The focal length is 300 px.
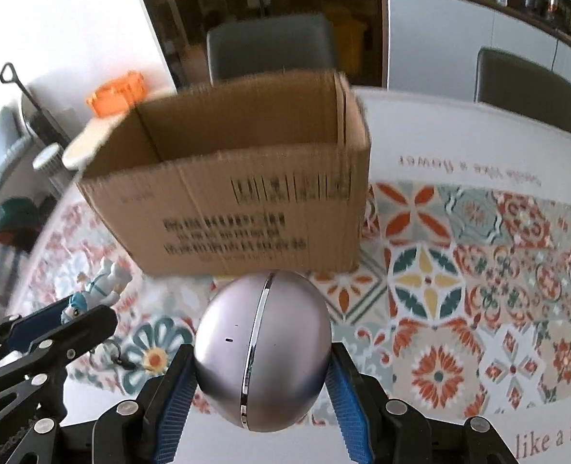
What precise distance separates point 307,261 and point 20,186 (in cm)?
199.8

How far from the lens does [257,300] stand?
0.334 feet

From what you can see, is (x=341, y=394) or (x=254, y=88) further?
(x=254, y=88)

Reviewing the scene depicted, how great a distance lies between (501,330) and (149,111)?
17.62 inches

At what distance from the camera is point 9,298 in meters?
0.373

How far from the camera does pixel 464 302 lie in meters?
0.260

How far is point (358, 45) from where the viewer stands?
3.261ft

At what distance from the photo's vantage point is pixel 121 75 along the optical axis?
132.7 cm

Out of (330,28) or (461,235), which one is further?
(330,28)

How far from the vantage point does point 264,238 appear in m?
0.250

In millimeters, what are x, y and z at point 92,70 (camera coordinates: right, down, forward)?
(-1067, -994, 1267)

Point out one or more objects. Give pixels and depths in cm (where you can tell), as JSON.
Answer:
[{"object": "table", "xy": [514, 433]}, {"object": "toy man", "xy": [98, 288], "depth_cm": 13.5}, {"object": "silver ball", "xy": [262, 348], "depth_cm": 9.2}, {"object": "box", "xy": [237, 204], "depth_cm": 21.7}]

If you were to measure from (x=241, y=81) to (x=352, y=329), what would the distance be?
26.7cm

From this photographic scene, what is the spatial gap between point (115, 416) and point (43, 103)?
2248 mm

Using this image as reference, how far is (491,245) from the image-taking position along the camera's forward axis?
0.299 metres

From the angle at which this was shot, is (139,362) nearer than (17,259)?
Yes

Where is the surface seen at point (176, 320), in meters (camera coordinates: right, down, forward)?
(-0.113, 0.089, 0.282)

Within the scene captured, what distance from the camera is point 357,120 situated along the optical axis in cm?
21.4
